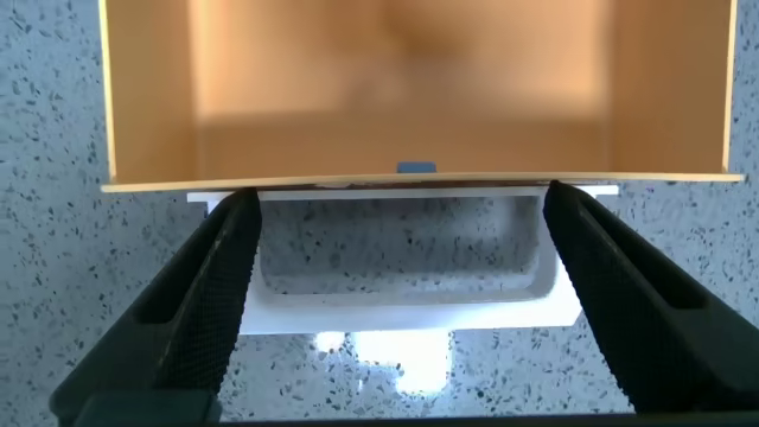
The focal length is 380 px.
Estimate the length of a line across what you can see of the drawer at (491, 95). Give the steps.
Physical size ≈ 19.3 cm
Opposite edges: (106, 95), (731, 95)
Apparent size = 731 - 106 = 625 px
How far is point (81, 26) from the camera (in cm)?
17.4
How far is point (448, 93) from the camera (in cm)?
16.7
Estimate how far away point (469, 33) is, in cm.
16.7
